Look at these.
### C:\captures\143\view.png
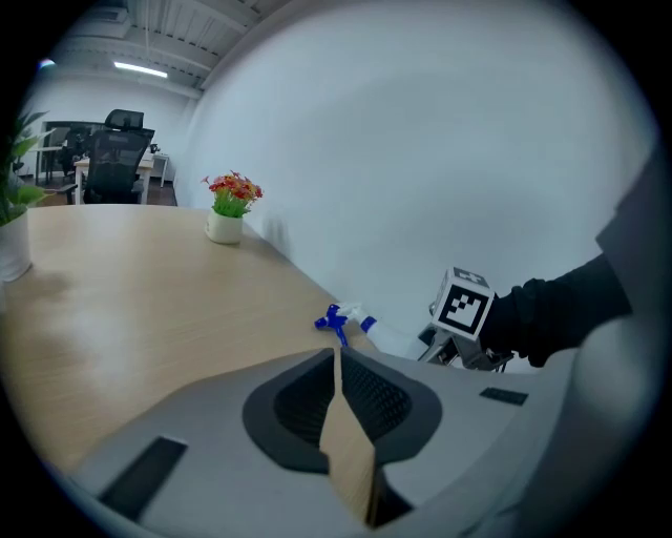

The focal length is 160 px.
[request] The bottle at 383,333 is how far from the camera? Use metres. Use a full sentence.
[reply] As far as I can tell, the bottle at 383,333 is 0.275 meters from the camera.
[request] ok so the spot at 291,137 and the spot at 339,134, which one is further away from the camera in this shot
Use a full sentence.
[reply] Comparing the spot at 291,137 with the spot at 339,134, the object at greater depth is the spot at 291,137.
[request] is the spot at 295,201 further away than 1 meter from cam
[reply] No.
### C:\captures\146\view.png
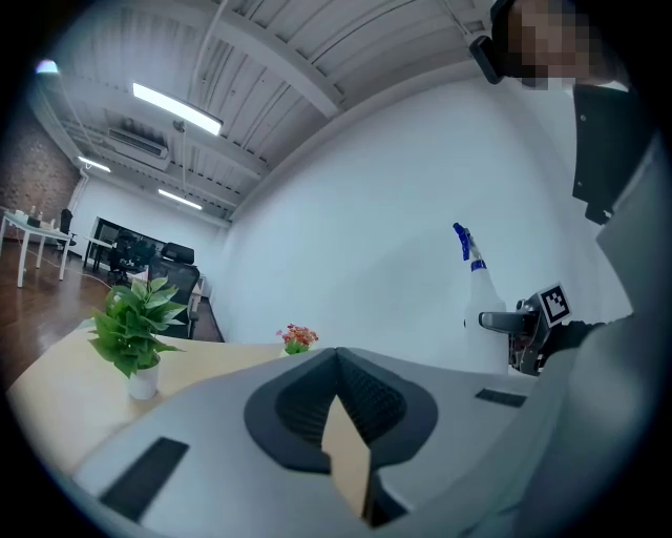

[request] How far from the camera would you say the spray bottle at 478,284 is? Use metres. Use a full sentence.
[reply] Along the camera's viewing axis, the spray bottle at 478,284 is 0.246 meters out.
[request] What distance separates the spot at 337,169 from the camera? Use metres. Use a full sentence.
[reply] The camera sees the spot at 337,169 at a depth of 1.209 meters.
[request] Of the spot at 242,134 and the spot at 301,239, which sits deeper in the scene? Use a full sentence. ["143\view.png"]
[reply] Between the spot at 242,134 and the spot at 301,239, the more distant from the lens is the spot at 242,134.
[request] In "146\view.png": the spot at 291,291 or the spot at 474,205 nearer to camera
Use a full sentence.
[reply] Comparing the spot at 291,291 with the spot at 474,205, the nearer to the camera is the spot at 474,205.
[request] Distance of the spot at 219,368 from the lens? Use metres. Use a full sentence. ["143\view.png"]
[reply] From where the picture was taken, the spot at 219,368 is about 0.178 meters away.
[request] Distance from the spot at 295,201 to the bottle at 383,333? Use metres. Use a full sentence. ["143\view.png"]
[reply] The estimated distance from the spot at 295,201 to the bottle at 383,333 is 0.454 meters.
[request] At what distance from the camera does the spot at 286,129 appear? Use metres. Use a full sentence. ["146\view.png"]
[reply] The spot at 286,129 lies at roughly 1.904 meters from the camera.
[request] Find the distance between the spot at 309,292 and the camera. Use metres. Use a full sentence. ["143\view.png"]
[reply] From where the picture was taken, the spot at 309,292 is about 0.428 meters away.
